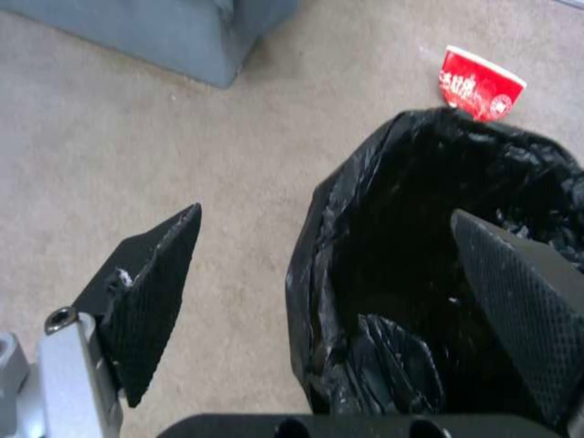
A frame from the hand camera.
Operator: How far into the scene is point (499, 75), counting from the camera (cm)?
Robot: 59.3 centimetres.
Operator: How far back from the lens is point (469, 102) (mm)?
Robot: 626 millimetres.
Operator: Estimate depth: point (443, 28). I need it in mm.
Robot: 804 millimetres.
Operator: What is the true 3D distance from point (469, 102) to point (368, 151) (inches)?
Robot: 21.0 inches.
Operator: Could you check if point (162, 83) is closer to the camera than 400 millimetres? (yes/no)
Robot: No.
